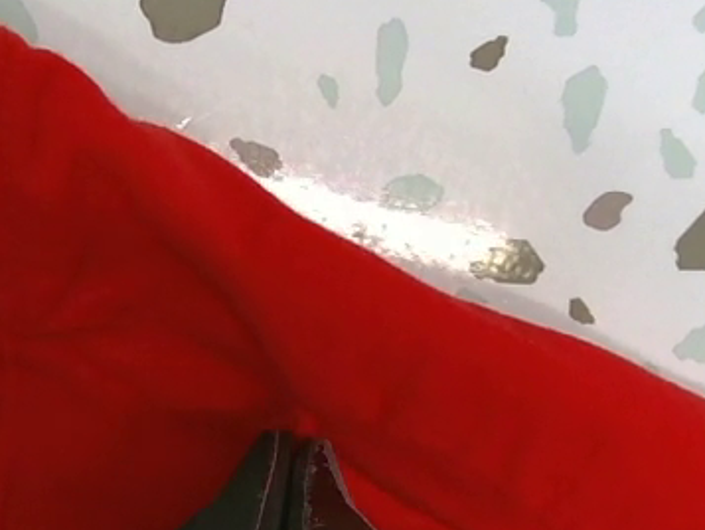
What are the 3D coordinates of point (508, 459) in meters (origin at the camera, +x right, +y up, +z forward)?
(0.033, -0.041, 0.161)

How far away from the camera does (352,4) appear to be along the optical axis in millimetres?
166

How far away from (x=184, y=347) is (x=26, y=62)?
2.22 inches

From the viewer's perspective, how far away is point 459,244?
17.8cm

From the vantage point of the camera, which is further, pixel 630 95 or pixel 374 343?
pixel 630 95

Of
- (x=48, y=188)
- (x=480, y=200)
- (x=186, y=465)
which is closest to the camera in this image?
(x=48, y=188)

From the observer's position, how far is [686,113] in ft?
0.641

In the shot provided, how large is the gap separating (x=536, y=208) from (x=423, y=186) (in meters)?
0.029

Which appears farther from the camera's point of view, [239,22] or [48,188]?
[239,22]

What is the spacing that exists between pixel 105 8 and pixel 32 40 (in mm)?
15

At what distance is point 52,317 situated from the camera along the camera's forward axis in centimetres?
13.7

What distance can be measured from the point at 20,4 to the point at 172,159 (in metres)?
0.047

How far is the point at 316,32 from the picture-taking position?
16.4 cm

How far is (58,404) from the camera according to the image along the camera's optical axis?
5.61 inches

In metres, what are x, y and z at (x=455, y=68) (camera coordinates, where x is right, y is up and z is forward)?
(0.023, 0.043, 0.175)

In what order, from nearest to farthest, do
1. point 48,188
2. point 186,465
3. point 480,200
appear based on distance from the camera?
point 48,188 → point 186,465 → point 480,200

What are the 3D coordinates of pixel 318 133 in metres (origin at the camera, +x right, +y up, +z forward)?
(-0.007, 0.028, 0.166)

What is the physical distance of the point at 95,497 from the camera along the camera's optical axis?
0.478 feet

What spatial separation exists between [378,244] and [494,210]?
29 millimetres

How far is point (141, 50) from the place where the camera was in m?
0.153

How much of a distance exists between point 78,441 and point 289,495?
0.056 meters

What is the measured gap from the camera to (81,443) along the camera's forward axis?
0.472 feet
